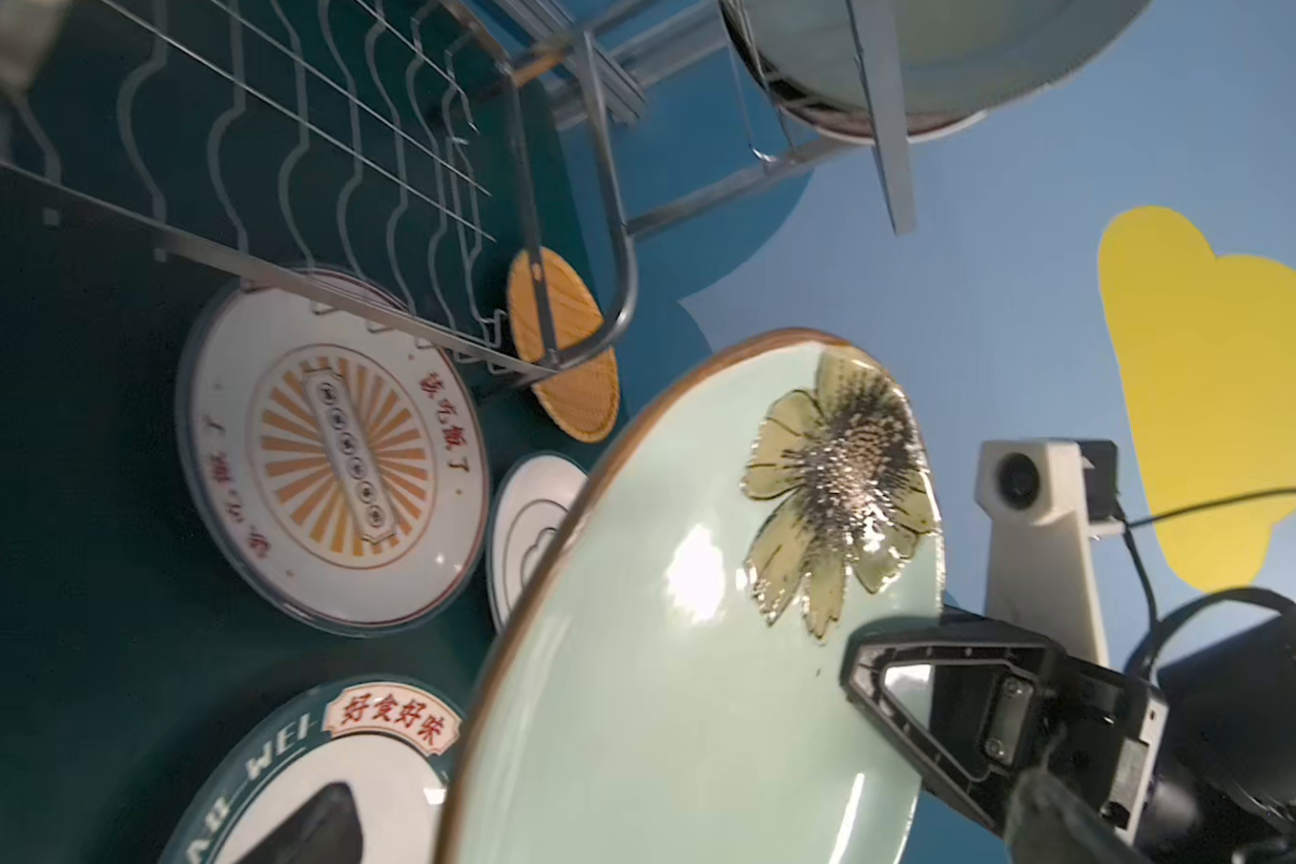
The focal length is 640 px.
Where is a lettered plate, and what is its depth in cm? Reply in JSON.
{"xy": [326, 414], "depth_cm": 35.3}
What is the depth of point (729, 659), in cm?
16.6
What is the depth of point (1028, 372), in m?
0.66
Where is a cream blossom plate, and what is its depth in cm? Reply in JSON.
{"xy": [682, 799], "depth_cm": 15.4}
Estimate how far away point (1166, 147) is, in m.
0.61
